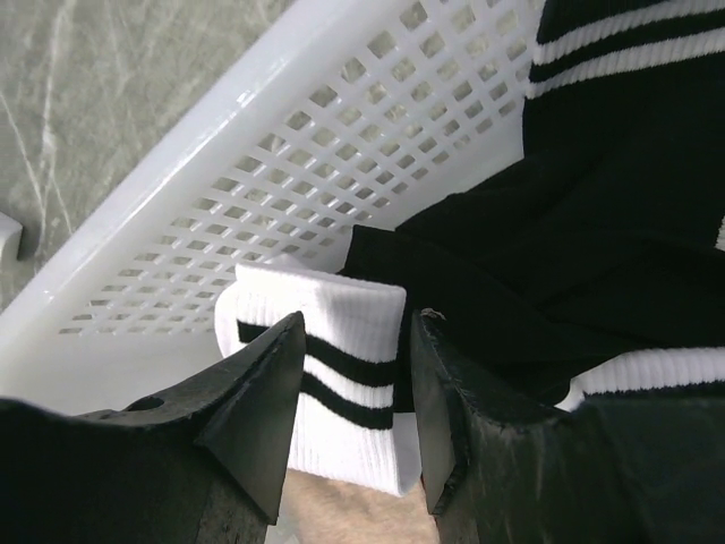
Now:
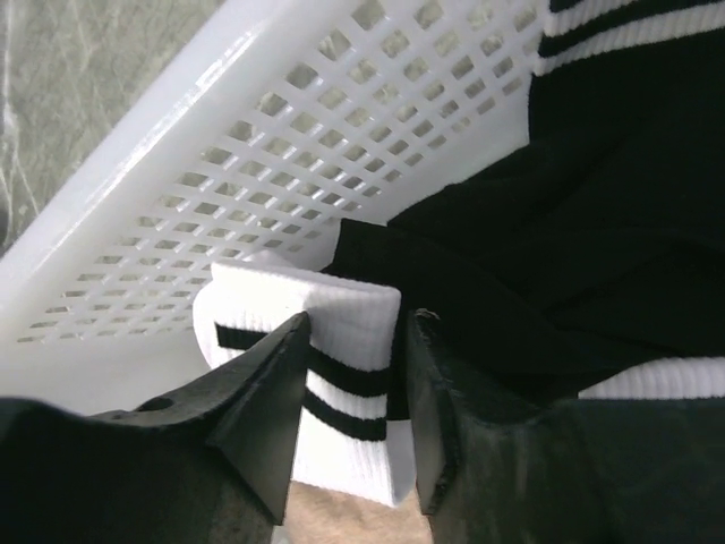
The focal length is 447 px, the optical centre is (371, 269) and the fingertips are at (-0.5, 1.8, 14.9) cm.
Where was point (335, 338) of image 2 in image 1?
[345, 332]
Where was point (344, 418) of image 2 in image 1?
[354, 408]
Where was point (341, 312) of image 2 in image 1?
[352, 308]
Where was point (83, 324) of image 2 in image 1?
[117, 320]
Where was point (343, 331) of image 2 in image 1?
[353, 326]
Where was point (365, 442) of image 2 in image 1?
[373, 431]
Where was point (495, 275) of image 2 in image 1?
[493, 275]
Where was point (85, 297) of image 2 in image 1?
[123, 292]
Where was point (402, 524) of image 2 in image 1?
[407, 516]
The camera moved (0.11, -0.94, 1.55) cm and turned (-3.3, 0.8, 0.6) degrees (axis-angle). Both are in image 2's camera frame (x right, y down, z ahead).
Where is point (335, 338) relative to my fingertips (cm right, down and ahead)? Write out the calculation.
Match in image 1: (345, 332)
Lens distortion: small
Without the rotation = (345, 332) rotated by (3.3, -0.8, -0.6) degrees = (339, 306)
Disparity in y = 306 - 338 = -32 px
Pixels from centre = 306 - 269 = 37 px
Depth = (focal length * move down - pixels from centre * move ahead) / disparity = (447 * (-0.94) - 37 * 1.55) / (-32) = (-420.18 - 57.35) / (-32) = -477.53 / (-32) = 14.9 cm
Right of the camera = (x - centre x) * depth / focal length = (335 - 371) * 14.9 / 447 = -1.2 cm
Down from the camera = (y - centre y) * depth / focal length = (338 - 269) * 14.9 / 447 = 2.3 cm
Offset = (right, down, depth) - fingertips = (-1.2, 2.3, 14.9) - (-0.5, 1.8, 14.9) = (-0.7, 0.5, 0.0) cm
Between the fingers? yes
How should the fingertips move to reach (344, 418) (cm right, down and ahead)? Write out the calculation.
Match in image 1: (354, 408)
Lens distortion: small
Without the rotation = (354, 408) rotated by (3.3, -0.8, -0.6) degrees = (349, 381)
Disparity in y = 381 - 418 = -37 px
Pixels from centre = 381 - 269 = 112 px
Depth = (focal length * move down - pixels from centre * move ahead) / disparity = (447 * (-0.94) - 112 * 1.55) / (-37) = (-420.18 - 173.6) / (-37) = -593.78 / (-37) = 16.0 cm
Right of the camera = (x - centre x) * depth / focal length = (344 - 371) * 16.0 / 447 = -1.0 cm
Down from the camera = (y - centre y) * depth / focal length = (418 - 269) * 16.0 / 447 = 5.3 cm
Offset = (right, down, depth) - fingertips = (-1.0, 5.3, 16.0) - (-0.5, 1.8, 14.9) = (-0.5, 3.5, 1.1) cm
Between the fingers? no
